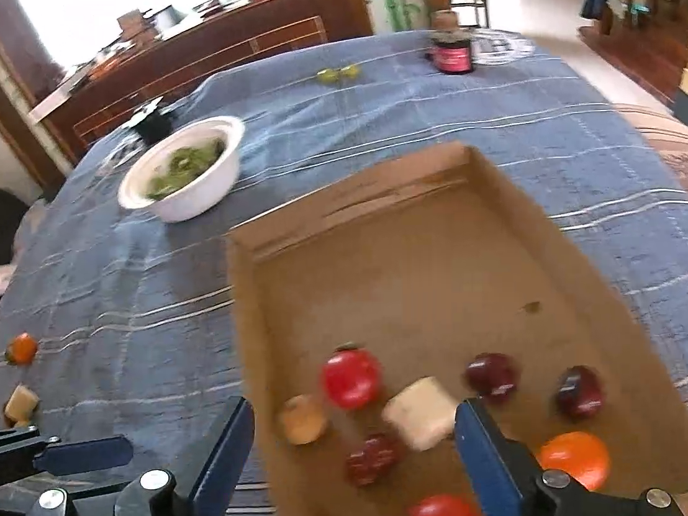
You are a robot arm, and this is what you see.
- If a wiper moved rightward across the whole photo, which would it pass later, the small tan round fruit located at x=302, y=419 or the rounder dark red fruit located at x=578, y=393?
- the rounder dark red fruit
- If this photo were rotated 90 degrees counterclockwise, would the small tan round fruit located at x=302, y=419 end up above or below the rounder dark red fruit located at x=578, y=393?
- below
